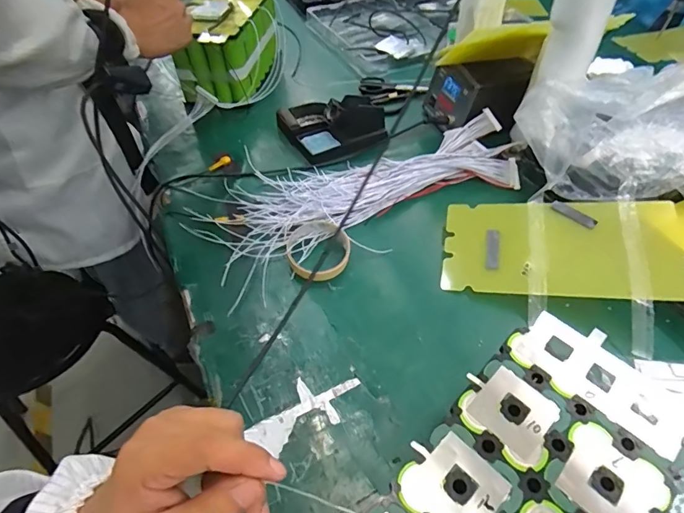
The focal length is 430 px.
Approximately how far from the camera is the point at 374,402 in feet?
1.493

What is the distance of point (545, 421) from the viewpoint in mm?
307

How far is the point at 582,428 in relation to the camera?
11.96 inches

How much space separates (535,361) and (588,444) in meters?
0.065

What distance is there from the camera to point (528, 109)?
1.827 ft

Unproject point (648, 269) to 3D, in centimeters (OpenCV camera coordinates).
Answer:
(35.2, 1.5, 48.5)

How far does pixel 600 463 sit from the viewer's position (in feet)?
0.948

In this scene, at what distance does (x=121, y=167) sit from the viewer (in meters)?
0.698

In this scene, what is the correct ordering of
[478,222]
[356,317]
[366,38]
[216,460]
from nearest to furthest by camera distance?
[216,460], [356,317], [478,222], [366,38]

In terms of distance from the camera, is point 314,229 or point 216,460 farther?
point 314,229

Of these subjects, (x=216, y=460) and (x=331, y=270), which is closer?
(x=216, y=460)

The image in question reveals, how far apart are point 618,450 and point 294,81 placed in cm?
87.7

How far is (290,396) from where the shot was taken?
46.6cm

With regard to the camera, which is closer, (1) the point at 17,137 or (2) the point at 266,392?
(2) the point at 266,392

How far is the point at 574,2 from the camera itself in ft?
1.815

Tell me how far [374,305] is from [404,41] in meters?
0.737

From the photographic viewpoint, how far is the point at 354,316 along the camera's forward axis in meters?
0.528

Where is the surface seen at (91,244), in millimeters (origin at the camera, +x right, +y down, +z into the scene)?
(-397, -20, 695)

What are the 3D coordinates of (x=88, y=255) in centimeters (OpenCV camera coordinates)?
(-40.5, -0.2, 70.2)

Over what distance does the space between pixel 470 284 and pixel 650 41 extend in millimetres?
909

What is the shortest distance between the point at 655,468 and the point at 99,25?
0.683 m

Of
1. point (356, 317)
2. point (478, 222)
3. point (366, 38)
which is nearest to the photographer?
point (356, 317)

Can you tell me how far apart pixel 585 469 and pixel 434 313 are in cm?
25.9
